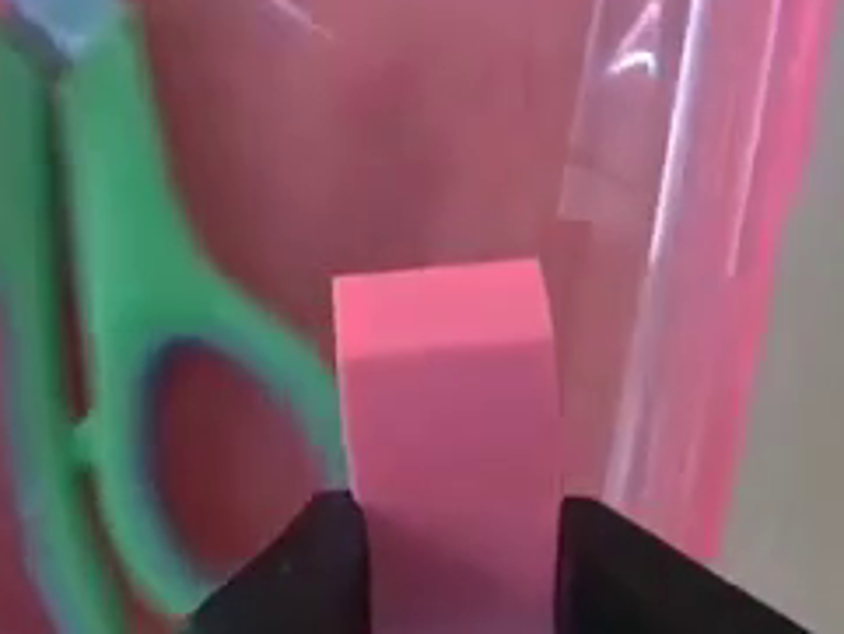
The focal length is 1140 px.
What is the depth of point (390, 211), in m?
0.161
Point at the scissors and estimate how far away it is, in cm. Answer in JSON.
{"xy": [61, 141], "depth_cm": 15.8}
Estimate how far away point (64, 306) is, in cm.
16.0
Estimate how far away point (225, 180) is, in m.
0.161
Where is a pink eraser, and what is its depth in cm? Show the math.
Pixel: (443, 327)
Endpoints: (370, 531), (555, 518)
Size in pixels = √((555 - 370)² + (531 - 518)²) = 185 px
Actual size ≈ 1.6 cm
Distance = focal length · actual size / size in pixels = 1140 · 1.6 / 185 = 9.9 cm
